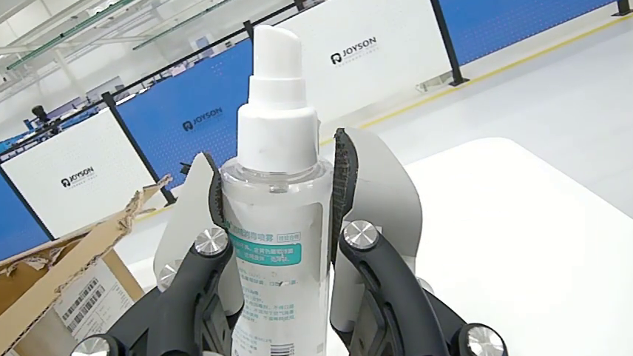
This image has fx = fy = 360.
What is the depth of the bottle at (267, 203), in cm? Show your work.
Physical size ≈ 3.2 cm
Edges: (224, 202), (329, 206)
Size in pixels = √((329 - 224)² + (206 - 202)²) = 105 px
Distance = focal length · physical size / size in pixels = 360 · 3.2 / 105 = 11.0 cm
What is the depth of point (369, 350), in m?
0.082
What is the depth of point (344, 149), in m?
0.116
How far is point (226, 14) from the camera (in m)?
5.129
